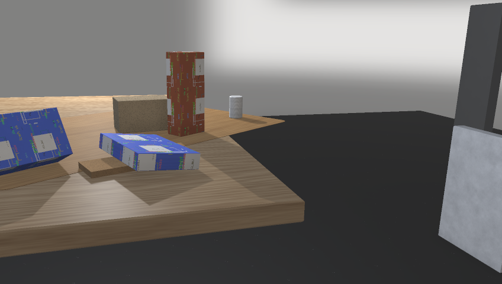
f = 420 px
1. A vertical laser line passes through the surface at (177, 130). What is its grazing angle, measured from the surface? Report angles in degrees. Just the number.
0
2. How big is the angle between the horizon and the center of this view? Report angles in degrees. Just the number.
14
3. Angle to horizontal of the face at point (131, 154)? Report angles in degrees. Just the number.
81
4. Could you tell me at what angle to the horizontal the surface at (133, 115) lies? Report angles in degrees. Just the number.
90
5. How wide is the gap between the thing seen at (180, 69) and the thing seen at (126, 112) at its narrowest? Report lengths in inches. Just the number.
0.9
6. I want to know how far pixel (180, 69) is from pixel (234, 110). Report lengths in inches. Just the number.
10.1
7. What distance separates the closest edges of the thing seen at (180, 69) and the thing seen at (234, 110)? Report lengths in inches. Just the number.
6.3
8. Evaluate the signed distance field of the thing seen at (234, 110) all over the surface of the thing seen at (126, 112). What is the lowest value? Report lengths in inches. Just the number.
6.7
